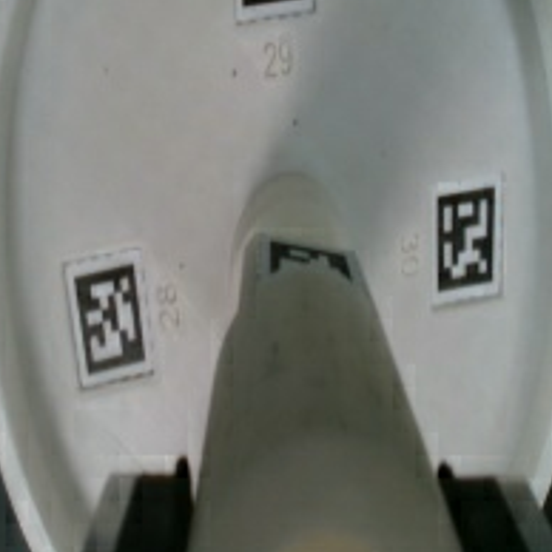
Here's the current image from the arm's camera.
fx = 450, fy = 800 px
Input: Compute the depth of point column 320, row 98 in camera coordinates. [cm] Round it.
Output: 15
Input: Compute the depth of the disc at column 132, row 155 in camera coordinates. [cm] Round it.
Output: 15
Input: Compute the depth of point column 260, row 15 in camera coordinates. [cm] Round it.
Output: 14
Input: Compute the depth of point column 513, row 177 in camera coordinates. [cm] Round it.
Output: 15
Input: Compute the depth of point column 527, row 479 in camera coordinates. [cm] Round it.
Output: 16
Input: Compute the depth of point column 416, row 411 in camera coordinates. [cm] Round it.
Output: 17
